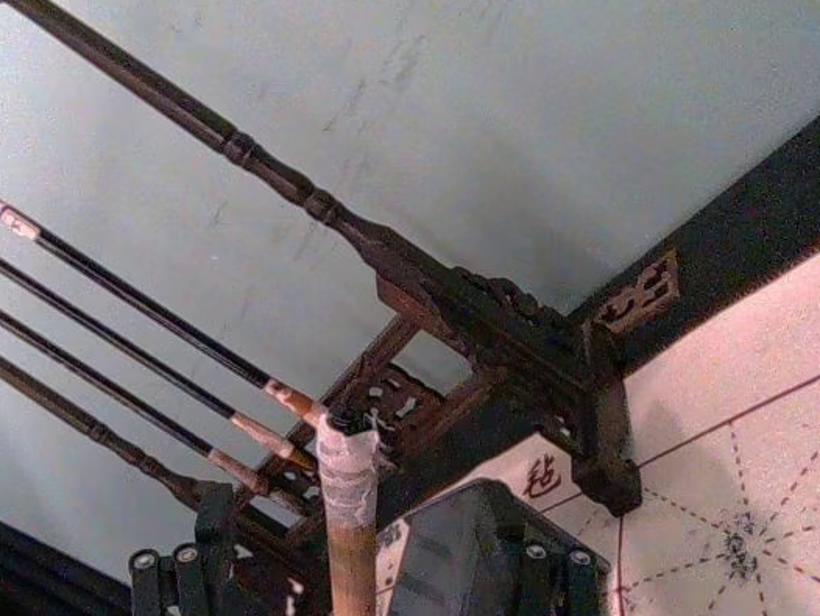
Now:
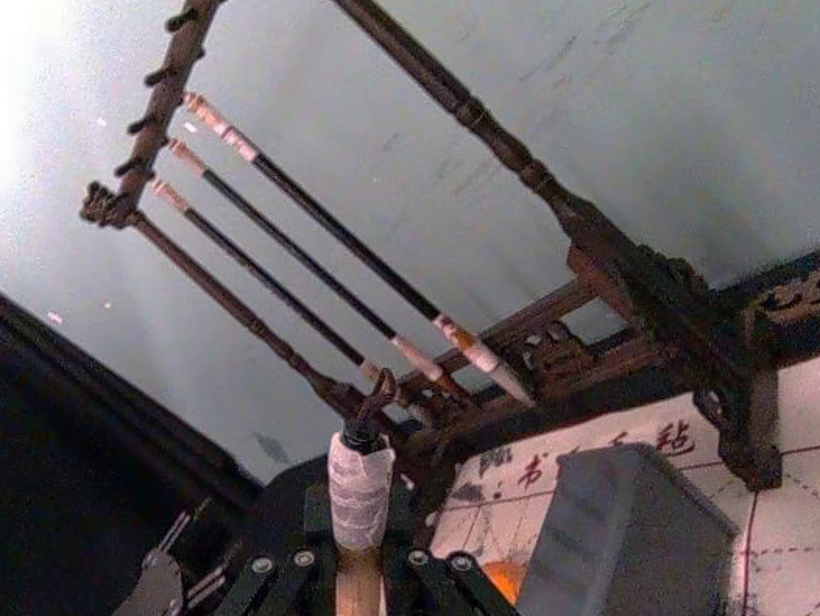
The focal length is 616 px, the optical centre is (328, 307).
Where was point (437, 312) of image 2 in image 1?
[266, 379]
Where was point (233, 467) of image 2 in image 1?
hidden
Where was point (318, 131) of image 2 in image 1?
[146, 215]
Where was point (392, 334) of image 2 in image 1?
[230, 412]
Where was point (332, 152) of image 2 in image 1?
[164, 235]
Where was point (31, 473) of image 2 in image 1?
out of view
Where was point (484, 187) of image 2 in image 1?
[320, 247]
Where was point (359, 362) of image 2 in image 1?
[206, 452]
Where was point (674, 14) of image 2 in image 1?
[446, 43]
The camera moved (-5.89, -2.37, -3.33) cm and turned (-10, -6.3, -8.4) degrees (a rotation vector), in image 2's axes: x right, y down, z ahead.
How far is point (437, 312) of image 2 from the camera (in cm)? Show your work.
Match in image 1: (266, 379)
Lens distortion: small
Corrected for the turn = (266, 379) rotated by (10, 6.3, 8.4) degrees = (332, 267)
Disparity in x = 332 − 437 = -105 px
Pixels from centre = 332 − 328 = 4 px
Depth = (focal length × move right − pixels from centre × move ahead) / disparity = (616 × (-5.89) − 4 × (-3.33)) / (-105) = (-3628.24 − (-13.32)) / (-105) = -3614.92 / (-105) = 34.4 cm
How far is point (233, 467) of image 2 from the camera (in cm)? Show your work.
Match in image 1: hidden, so can't triangulate
Depth by eye ≈ 106.5 cm
